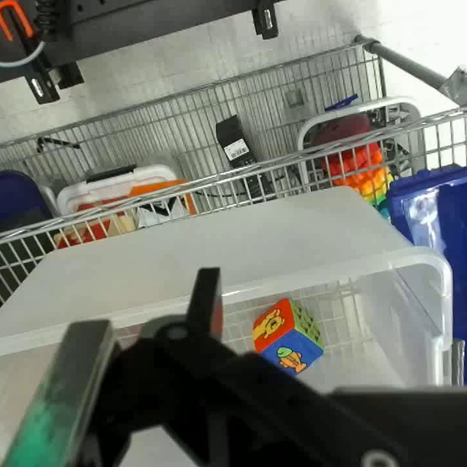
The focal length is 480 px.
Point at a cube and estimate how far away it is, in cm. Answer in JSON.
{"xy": [286, 331], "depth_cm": 72.7}
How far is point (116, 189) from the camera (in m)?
1.272
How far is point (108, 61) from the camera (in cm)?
135.7
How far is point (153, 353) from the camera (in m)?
0.114
